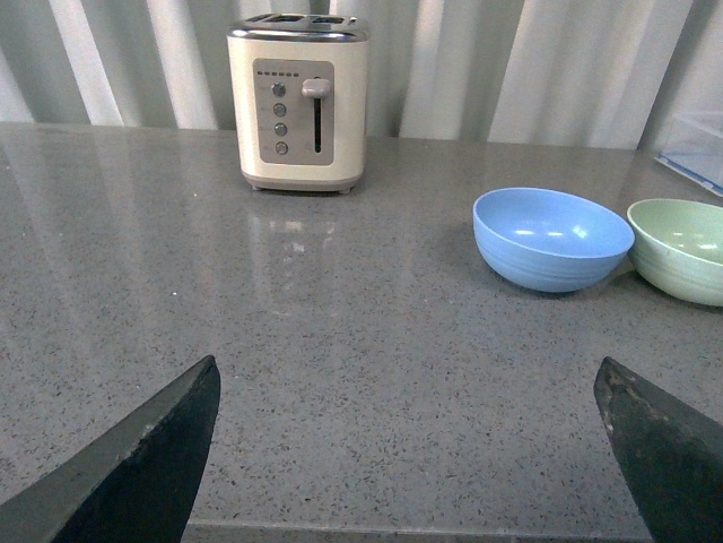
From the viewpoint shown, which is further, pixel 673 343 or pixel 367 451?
pixel 673 343

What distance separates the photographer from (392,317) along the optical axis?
35.9 cm

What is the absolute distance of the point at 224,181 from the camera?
1.927 feet

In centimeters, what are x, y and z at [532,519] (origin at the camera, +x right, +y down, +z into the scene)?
(8.7, 12.2, 22.6)

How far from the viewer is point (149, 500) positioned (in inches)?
2.89

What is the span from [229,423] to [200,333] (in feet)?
0.297

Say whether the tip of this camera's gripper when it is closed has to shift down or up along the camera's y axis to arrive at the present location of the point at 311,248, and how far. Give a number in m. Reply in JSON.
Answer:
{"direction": "up", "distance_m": 0.051}

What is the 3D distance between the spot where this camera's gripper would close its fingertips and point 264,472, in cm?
17.4

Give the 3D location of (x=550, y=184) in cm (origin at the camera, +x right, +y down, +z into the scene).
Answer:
(26.3, -12.9, 62.4)

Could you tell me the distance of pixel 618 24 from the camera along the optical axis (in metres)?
0.696

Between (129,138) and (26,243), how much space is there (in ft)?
1.171

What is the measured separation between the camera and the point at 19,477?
9.23 inches

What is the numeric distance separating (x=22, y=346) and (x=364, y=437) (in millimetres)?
250

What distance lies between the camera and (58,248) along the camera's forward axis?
0.431 m

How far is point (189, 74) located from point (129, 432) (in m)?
0.787

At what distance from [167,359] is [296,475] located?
0.130 metres

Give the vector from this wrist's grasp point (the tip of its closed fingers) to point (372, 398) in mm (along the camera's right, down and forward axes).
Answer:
(-2, 55, 186)

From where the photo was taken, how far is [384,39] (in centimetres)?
70.7

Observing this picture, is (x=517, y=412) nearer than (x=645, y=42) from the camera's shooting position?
Yes

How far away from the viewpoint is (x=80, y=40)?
0.705 meters

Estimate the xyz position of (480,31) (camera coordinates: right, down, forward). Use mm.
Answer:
(186, -385, 697)

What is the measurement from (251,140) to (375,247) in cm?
19.3

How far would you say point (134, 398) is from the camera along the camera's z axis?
279 mm

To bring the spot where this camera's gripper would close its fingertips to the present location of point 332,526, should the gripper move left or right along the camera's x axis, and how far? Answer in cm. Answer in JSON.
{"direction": "left", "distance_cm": 2.3}

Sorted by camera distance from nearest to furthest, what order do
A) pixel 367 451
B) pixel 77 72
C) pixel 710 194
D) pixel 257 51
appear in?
pixel 367 451
pixel 257 51
pixel 710 194
pixel 77 72

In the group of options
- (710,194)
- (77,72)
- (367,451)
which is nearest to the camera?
(367,451)

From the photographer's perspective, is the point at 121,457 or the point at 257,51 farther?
the point at 257,51
